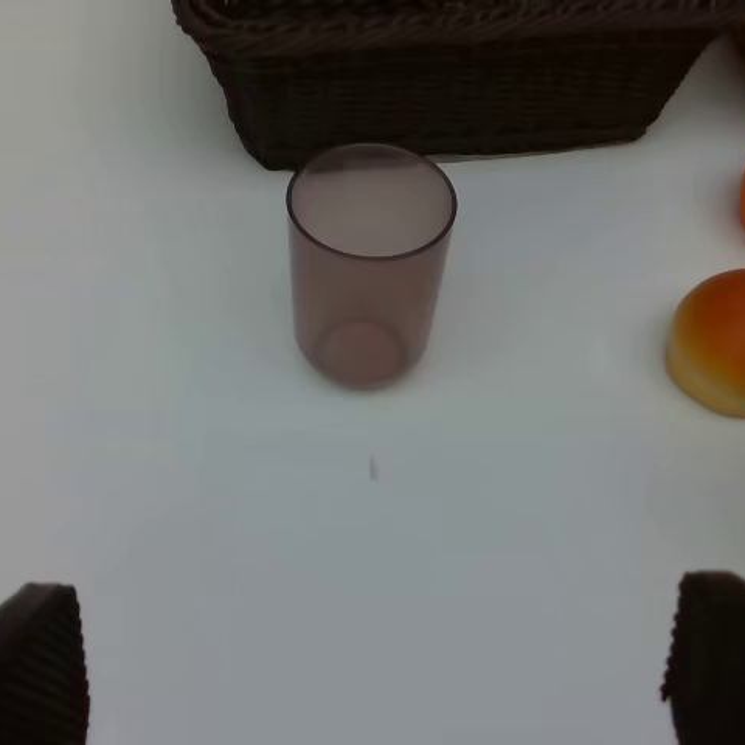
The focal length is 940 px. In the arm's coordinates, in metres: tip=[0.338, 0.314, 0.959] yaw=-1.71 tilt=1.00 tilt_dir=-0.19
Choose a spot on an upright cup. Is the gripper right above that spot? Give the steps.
Upright cup: at (370, 263)
Going straight down, the gripper lands: below the image
Offset right in the image ≈ 0.017 m
Offset up in the image ≈ 0.190 m
Image right, in the arm's axes = (cos(yaw), sin(yaw)) = (cos(-1.71), sin(-1.71)) = (-0.139, -0.990)
Image up, in the arm's axes = (-sin(yaw), cos(yaw)) = (0.990, -0.139)
Move = offset right * image right + offset up * image up = 0.017 * (-0.139, -0.990) + 0.190 * (0.990, -0.139) = (0.186, -0.043) m
New position = tip + move = (0.338, 0.314) + (0.186, -0.043) = (0.524, 0.271) m
Length of the move = sqrt(0.186^2 + (-0.043)^2) = 0.191 m
Lined up (within 0.02 m)? 0.191 >= 0.02, so no
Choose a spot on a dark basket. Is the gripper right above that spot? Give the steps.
Dark basket: at (453, 78)
Going straight down, the gripper lands: below the image
Offset right in the image ≈ 0.066 m
Offset up in the image ≈ 0.351 m
Image right, in the arm's axes = (cos(yaw), sin(yaw)) = (cos(-1.71), sin(-1.71)) = (-0.139, -0.990)
Image up, in the arm's axes = (-sin(yaw), cos(yaw)) = (0.990, -0.139)
Move = offset right * image right + offset up * image up = 0.066 * (-0.139, -0.990) + 0.351 * (0.990, -0.139) = (0.338, -0.114) m
New position = tip + move = (0.338, 0.314) + (0.338, -0.114) = (0.676, 0.200) m
Length of the move = sqrt(0.338^2 + (-0.114)^2) = 0.357 m
Lined up (within 0.02 m)? 0.357 >= 0.02, so no
